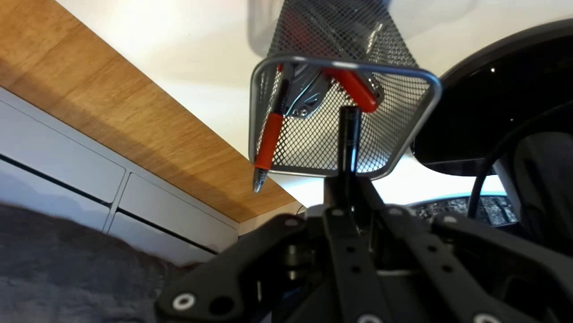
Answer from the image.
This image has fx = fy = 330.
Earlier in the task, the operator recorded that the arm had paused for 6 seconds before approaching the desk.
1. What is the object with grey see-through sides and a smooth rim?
It is a mesh holder with pens and other items in it.
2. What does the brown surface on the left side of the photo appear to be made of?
Wood
3. what is distance of the penholder located at x=313, y=147 to the camera
Answer in centimeters. Format: JSON
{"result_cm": 24.5}
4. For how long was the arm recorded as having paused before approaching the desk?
6 seconds
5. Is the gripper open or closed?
Closed, or nearly closed
